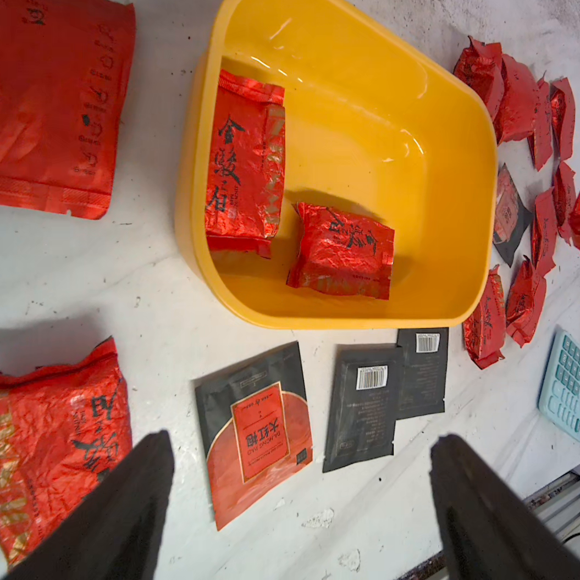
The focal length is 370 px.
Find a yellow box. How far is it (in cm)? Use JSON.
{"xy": [391, 136], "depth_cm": 31.5}
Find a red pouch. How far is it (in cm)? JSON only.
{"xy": [61, 49], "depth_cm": 16.5}
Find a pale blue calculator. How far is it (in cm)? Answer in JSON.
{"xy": [578, 381], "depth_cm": 55.8}
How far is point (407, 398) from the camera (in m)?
0.34
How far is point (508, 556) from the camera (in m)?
0.06
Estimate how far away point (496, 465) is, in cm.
45.6
